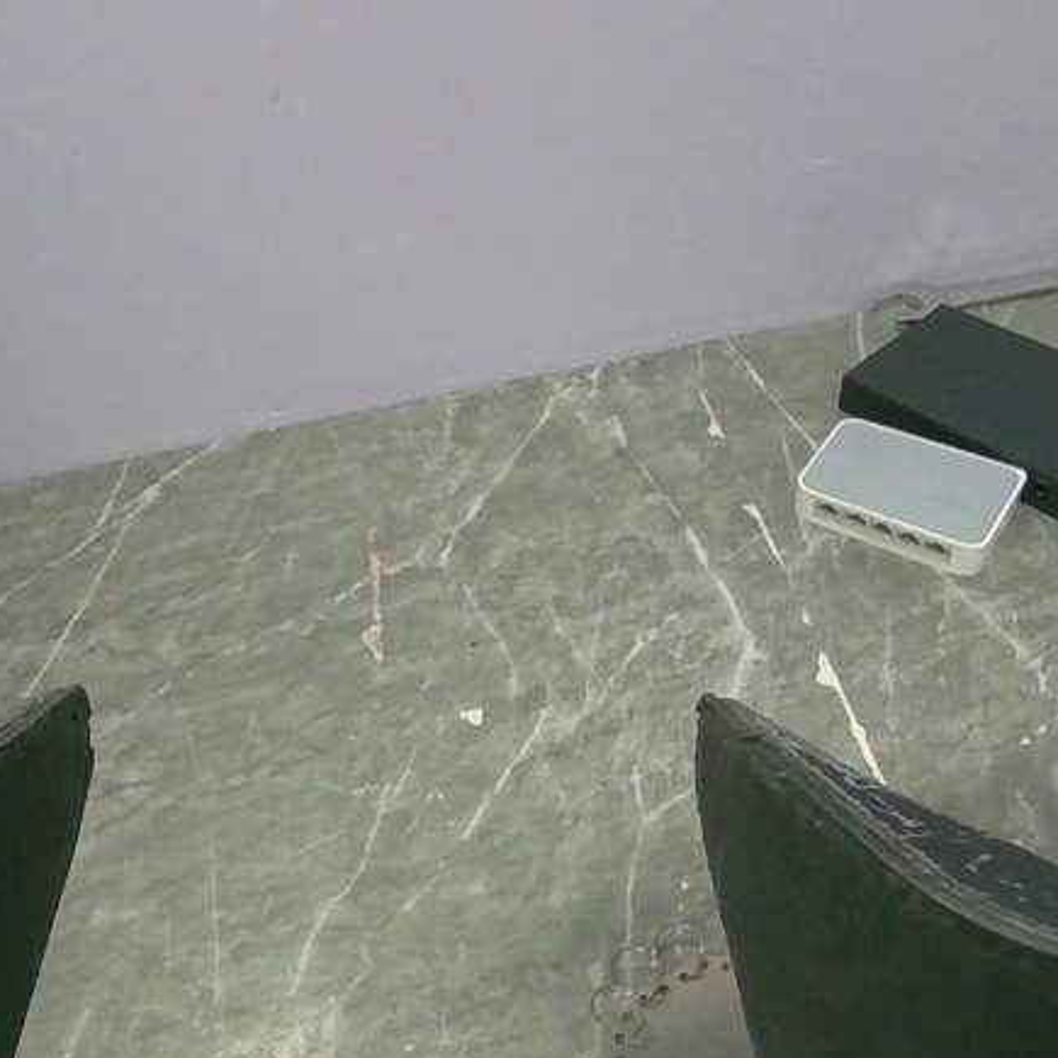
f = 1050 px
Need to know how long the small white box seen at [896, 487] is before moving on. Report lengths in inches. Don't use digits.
Four inches
